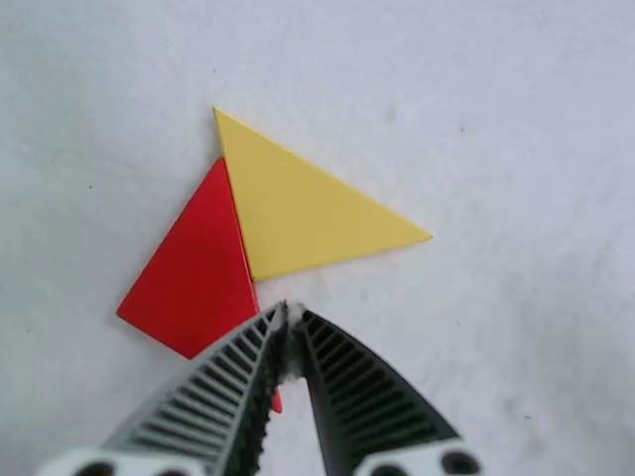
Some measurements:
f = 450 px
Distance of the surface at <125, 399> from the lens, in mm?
The surface at <125, 399> sits about 159 mm away.
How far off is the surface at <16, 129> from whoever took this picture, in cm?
16.6 cm, roughly.
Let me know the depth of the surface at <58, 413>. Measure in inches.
I'd say 6.2 in.
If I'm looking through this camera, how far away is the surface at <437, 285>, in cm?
Maybe 16.1 cm.
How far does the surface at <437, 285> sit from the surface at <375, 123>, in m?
approx 0.062 m
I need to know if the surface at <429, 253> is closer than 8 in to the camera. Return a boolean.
true
